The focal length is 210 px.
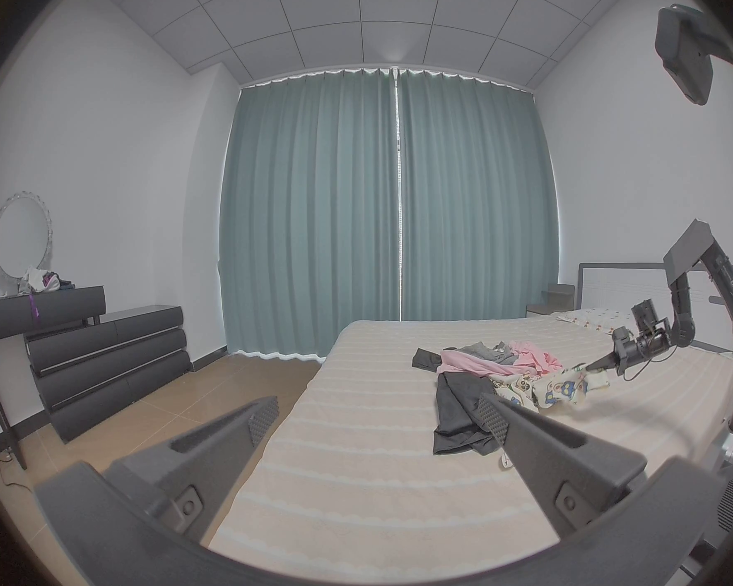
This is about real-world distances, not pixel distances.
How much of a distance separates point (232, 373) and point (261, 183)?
1691mm

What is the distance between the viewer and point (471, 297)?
1.737m

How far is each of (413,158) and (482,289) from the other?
1.298 metres

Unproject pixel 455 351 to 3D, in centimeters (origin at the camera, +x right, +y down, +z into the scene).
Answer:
(26.7, 17.8, 60.1)

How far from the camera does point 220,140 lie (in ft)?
5.276

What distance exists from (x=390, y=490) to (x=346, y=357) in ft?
2.038

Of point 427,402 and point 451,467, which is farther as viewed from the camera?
point 427,402

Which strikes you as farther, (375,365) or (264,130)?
(264,130)

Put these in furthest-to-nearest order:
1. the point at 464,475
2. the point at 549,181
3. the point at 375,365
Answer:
the point at 549,181, the point at 375,365, the point at 464,475

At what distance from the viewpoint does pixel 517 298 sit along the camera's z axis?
5.651 ft

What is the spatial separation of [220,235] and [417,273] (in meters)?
1.873

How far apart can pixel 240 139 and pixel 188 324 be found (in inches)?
71.88

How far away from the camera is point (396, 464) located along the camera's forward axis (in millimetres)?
329

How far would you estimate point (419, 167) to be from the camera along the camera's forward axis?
1654 millimetres

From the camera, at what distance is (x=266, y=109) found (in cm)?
166.7

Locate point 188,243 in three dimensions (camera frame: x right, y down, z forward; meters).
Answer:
(-1.467, -0.403, 1.444)

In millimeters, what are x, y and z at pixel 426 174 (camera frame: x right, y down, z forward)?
(510, -1026, 1657)

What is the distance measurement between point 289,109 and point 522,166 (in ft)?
7.724

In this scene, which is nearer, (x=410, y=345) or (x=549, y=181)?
(x=410, y=345)

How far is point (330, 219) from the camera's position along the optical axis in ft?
5.727

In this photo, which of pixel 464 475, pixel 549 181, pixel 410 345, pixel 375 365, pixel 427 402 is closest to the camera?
pixel 464 475

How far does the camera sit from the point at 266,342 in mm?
1910

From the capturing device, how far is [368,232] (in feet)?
5.673
